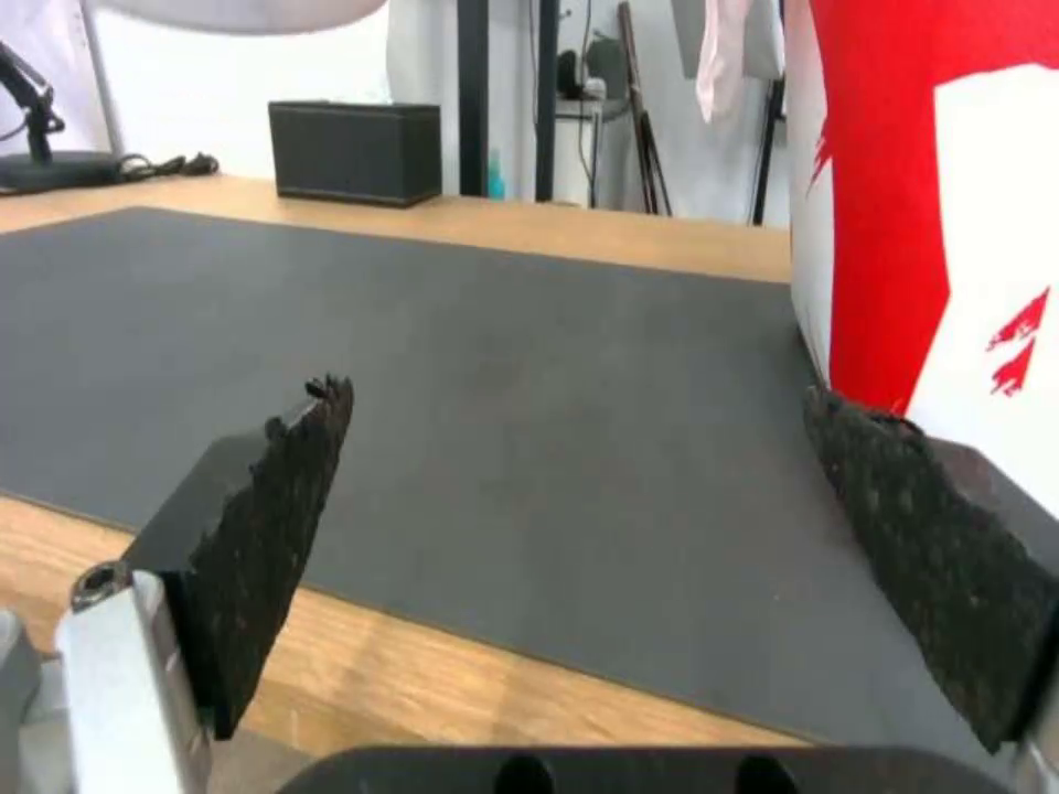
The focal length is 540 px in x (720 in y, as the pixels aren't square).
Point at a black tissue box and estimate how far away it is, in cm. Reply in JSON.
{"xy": [343, 152], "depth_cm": 72.1}
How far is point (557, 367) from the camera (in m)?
0.378
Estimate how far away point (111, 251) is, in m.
0.545
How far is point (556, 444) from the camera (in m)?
0.305
